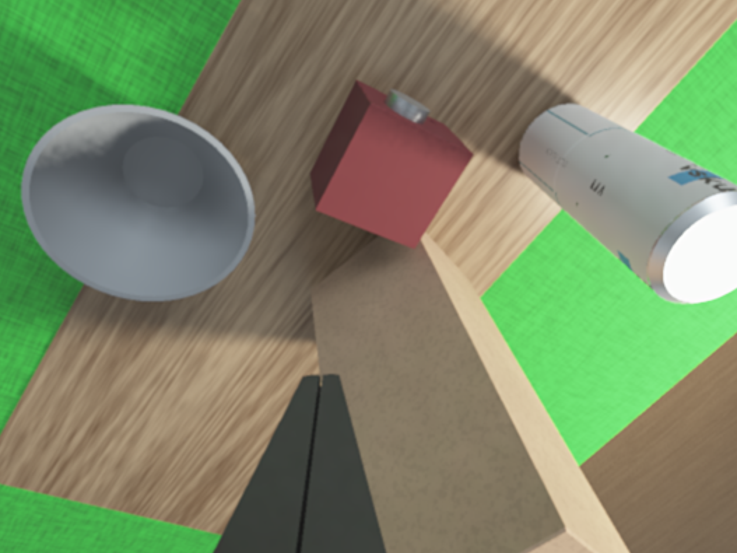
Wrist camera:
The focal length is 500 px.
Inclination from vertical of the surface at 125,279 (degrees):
23 deg
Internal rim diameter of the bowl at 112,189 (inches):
4 inches
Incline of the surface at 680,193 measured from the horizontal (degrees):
90 deg
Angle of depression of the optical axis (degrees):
54 deg
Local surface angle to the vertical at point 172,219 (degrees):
34 deg
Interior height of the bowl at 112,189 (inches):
2 inches
